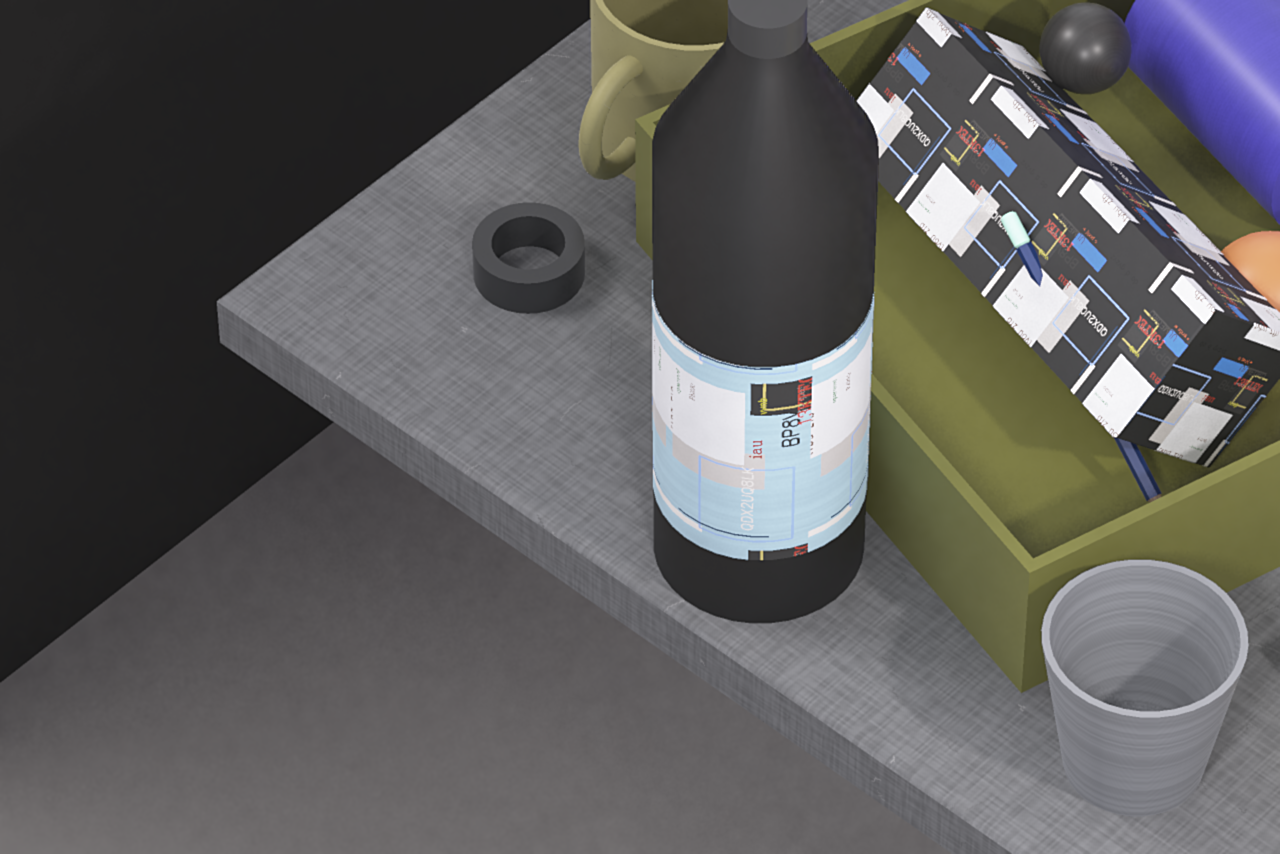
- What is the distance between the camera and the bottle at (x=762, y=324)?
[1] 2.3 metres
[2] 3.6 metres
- [1] 2.3 metres
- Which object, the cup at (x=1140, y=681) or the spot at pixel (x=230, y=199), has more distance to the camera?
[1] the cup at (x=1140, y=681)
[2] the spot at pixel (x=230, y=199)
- [2] the spot at pixel (x=230, y=199)
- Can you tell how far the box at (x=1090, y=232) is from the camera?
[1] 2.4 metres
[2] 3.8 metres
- [1] 2.4 metres
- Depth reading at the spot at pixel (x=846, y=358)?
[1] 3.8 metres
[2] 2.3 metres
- [2] 2.3 metres
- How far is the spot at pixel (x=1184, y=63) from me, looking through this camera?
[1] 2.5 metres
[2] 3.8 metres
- [1] 2.5 metres
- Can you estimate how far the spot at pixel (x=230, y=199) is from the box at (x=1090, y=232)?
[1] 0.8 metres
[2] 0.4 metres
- [1] 0.8 metres
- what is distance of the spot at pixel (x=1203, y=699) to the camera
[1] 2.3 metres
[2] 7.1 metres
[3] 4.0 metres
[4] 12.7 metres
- [1] 2.3 metres
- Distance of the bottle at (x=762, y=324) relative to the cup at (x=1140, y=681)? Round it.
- 0.2 metres.
